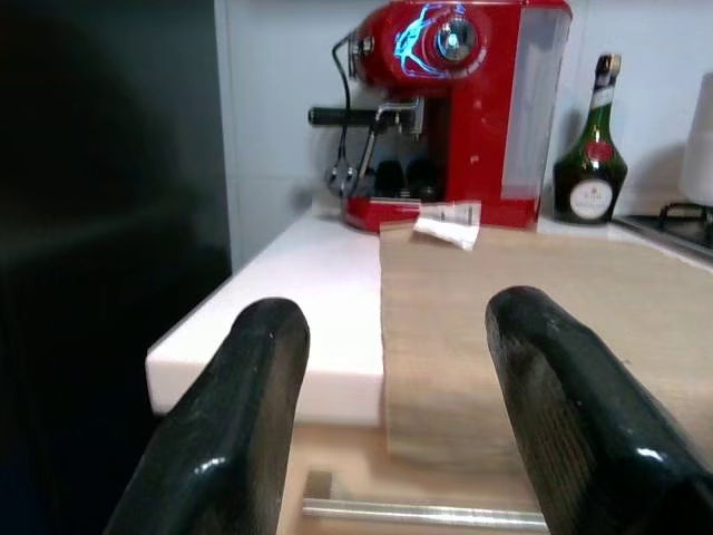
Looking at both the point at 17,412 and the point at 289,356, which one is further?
the point at 17,412

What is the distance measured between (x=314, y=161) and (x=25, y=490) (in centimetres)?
58.5

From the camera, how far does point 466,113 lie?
0.54m

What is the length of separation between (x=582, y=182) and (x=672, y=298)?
1.073 feet

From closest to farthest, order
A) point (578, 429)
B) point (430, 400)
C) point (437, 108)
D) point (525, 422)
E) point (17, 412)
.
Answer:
1. point (578, 429)
2. point (525, 422)
3. point (430, 400)
4. point (17, 412)
5. point (437, 108)

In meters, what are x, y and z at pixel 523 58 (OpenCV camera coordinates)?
(0.189, -0.241, 0.521)

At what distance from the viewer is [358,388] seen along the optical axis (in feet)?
0.84

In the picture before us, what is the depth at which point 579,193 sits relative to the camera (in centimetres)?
66.2

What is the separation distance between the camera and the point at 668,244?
1.815ft

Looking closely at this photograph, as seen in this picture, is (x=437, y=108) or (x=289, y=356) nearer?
(x=289, y=356)

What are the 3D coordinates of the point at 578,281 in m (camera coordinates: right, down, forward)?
(0.197, 0.013, 0.407)

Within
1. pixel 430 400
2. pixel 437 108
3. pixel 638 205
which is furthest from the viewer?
pixel 638 205

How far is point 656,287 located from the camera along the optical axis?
39.8 centimetres

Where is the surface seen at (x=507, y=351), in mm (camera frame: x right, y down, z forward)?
(29, 17, 90)

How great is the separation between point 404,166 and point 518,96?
215 millimetres

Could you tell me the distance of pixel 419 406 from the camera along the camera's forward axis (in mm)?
250

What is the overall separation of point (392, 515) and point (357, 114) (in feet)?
1.54

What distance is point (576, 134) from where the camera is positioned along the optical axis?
0.72 m

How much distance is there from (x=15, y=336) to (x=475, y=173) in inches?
19.09

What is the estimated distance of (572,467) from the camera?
0.211 feet

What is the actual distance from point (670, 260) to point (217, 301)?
47.2 centimetres

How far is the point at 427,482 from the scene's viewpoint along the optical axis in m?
0.28

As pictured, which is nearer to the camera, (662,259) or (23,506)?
(23,506)
